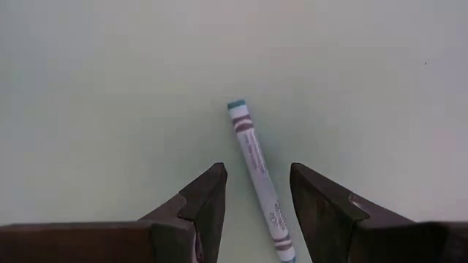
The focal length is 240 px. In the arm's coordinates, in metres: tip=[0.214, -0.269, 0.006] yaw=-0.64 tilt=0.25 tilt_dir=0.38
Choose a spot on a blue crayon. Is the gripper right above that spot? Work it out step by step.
Blue crayon: pixel (257, 166)
Spot straight below the gripper: (258, 174)
Offset right in the picture ~ 0.000 m
Offset up in the picture ~ 0.005 m
Picture right, in the arm's axes = (cos(yaw), sin(yaw)) = (cos(-0.64), sin(-0.64)) = (0.802, -0.597)
Picture up, in the arm's axes = (-sin(yaw), cos(yaw)) = (0.597, 0.802)
Move = offset right * picture right + offset up * picture up = 0.000 * (0.802, -0.597) + 0.005 * (0.597, 0.802) = (0.003, 0.004) m
New position = tip + move = (0.214, -0.269) + (0.003, 0.004) = (0.217, -0.265) m
Length of the move = sqrt(0.003**2 + 0.004**2) = 0.005 m
Lined up (within 0.02 m)? 0.005 < 0.02, so yes
